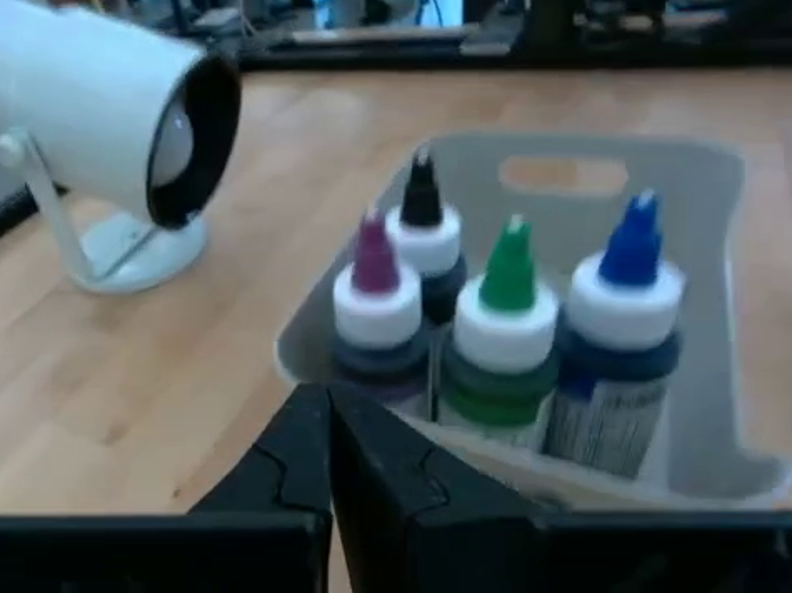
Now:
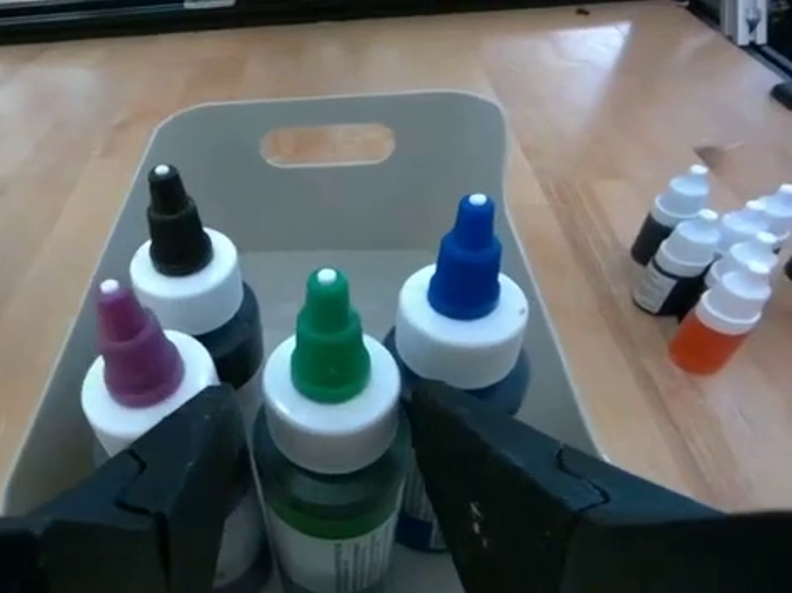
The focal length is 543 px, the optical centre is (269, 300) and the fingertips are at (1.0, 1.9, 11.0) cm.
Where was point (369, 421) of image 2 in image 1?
[524, 329]
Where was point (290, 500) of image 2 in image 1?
[458, 385]
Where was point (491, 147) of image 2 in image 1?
[725, 191]
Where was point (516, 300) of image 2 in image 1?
[669, 286]
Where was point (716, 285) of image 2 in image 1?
out of view
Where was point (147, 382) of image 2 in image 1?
[379, 286]
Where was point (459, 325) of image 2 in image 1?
[614, 293]
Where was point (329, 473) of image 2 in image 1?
[489, 371]
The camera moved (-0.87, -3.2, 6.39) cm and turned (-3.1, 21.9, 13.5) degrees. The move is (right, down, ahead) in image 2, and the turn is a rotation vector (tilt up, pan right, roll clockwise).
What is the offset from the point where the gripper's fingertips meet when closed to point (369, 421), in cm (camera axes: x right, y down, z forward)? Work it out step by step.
Same point in image 1: (524, 329)
Lens distortion: small
With the camera's turn undone = (524, 329) rotated by (3.1, -21.9, -13.5) degrees = (298, 267)
Parallax in y = 267 - 421 = -154 px
Pixels from centre = 267 - 300 = -33 px
Depth = (focal length · move down - pixels from centre · move ahead) / parallax = (543 · (-3.2) - (-33) · 6.39) / (-154) = (-1737.6 - (-210.87)) / (-154) = -1526.73 / (-154) = 9.9 cm
Right of the camera = (x - centre x) · depth / focal length = (369 - 269) · 9.9 / 543 = 1.8 cm
Down from the camera = (y - centre y) · depth / focal length = (421 - 300) · 9.9 / 543 = 2.2 cm
Offset = (right, down, depth) - fingertips = (1.8, 2.2, 9.9) - (1.0, 1.9, 11.0) = (0.8, 0.3, -1.1) cm
Between the fingers? yes
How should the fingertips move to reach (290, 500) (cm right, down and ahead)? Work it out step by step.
Same point in image 1: (458, 385)
Lens distortion: small
With the camera's turn undone = (458, 385) rotated by (3.1, -21.9, -13.5) degrees = (255, 331)
Parallax in y = 331 - 500 = -169 px
Pixels from centre = 331 - 300 = 31 px
Depth = (focal length · move down - pixels from centre · move ahead) / parallax = (543 · (-3.2) - 31 · 6.39) / (-169) = (-1737.6 - 198.09) / (-169) = -1935.69 / (-169) = 11.5 cm
Right of the camera = (x - centre x) · depth / focal length = (290 - 269) · 11.5 / 543 = 0.4 cm
Down from the camera = (y - centre y) · depth / focal length = (500 - 300) · 11.5 / 543 = 4.2 cm
Offset = (right, down, depth) - fingertips = (0.4, 4.2, 11.5) - (1.0, 1.9, 11.0) = (-0.6, 2.3, 0.5) cm
Between the fingers? no
